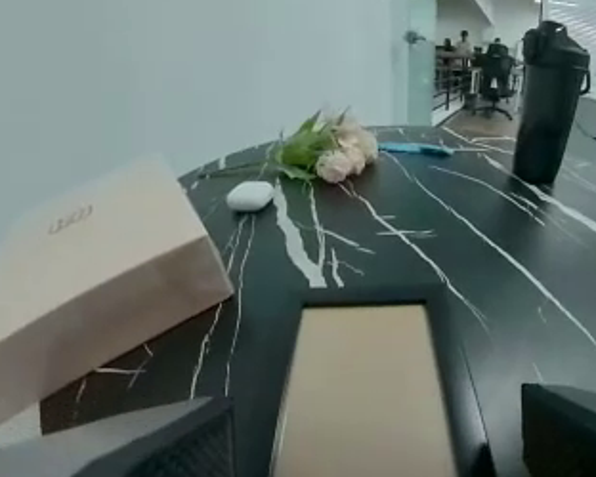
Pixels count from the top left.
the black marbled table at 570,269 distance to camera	169 mm
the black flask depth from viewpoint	253 mm
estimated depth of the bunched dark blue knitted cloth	Can't see any bunched dark blue knitted cloth
